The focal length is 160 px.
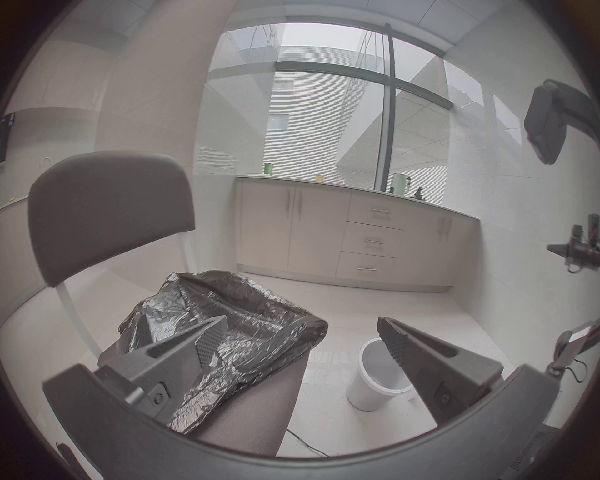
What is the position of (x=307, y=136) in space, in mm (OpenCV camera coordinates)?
(78, -1026, 1423)

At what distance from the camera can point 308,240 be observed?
45.23 inches

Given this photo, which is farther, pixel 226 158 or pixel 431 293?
pixel 431 293

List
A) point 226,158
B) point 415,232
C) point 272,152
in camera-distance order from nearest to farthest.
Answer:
point 226,158 < point 415,232 < point 272,152

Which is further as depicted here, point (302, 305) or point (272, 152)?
point (272, 152)

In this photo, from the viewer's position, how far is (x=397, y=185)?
4.223 ft

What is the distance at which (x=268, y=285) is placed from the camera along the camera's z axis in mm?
1223

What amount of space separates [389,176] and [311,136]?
850 mm

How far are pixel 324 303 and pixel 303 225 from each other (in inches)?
22.33

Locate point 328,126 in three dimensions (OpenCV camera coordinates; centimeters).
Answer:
(28.7, -112.0, 138.0)

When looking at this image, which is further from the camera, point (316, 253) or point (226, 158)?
point (316, 253)

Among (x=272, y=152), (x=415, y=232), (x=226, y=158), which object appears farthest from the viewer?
(x=272, y=152)

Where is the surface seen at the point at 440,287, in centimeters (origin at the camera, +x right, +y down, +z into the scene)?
(137.2, 45.6, 122.8)

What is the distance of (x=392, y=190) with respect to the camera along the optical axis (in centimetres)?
133.3

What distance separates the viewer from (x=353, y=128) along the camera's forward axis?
136.5 centimetres

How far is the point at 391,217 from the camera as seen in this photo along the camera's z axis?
103.9cm

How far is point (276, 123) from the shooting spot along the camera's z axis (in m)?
1.398

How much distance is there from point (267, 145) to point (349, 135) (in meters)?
0.831

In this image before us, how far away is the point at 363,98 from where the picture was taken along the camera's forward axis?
1250mm

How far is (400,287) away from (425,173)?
1.260 metres

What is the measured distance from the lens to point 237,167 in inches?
39.84

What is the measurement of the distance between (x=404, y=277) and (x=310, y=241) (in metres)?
0.842

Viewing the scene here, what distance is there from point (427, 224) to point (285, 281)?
1213 millimetres
